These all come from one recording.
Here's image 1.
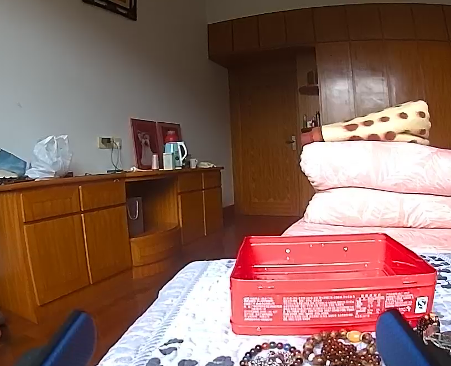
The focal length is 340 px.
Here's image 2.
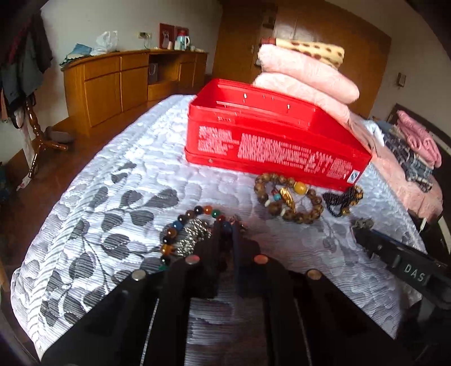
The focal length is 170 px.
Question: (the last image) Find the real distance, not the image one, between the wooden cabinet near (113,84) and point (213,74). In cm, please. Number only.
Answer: 316

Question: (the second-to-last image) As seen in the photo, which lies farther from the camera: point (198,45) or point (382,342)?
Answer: point (198,45)

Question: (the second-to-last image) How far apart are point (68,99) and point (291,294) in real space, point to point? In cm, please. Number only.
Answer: 231

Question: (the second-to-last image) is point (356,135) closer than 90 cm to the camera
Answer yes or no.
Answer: No

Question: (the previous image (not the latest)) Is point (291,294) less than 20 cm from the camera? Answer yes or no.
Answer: No

